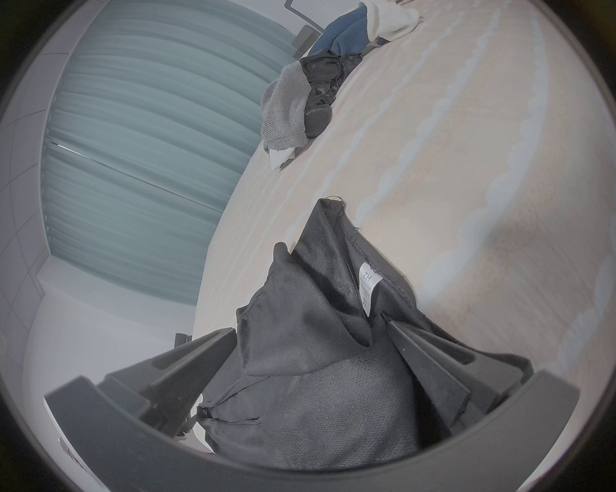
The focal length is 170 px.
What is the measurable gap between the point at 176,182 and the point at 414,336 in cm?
183.0

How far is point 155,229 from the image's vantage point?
1403mm

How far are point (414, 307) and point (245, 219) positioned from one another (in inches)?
18.03

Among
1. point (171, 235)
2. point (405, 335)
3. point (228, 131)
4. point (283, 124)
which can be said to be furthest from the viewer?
point (171, 235)

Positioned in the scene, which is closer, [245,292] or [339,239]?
[339,239]

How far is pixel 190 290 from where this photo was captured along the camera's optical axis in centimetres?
206.9

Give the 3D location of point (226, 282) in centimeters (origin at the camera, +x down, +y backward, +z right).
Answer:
(10.2, -43.0, -22.6)

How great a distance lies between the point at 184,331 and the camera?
69.08 inches

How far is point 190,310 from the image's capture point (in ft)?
6.577

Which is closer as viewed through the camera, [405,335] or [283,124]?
[405,335]

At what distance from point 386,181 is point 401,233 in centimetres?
4.9

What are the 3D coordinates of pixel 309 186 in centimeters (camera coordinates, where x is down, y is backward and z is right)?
(-8.1, -21.9, 0.3)

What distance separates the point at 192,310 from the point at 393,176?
2.771m

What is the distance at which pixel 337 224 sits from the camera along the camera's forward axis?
0.476 feet

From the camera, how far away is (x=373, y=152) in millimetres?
143

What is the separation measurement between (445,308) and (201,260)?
7.374 ft

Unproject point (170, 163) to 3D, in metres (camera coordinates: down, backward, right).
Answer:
(-0.729, -1.115, -1.209)

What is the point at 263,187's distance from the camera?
411mm

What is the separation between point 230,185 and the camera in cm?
142.2

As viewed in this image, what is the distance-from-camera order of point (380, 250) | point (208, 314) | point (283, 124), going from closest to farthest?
point (380, 250)
point (283, 124)
point (208, 314)

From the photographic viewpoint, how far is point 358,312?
9.7cm

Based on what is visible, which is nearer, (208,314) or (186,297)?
(208,314)

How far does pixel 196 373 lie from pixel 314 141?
1.059 feet
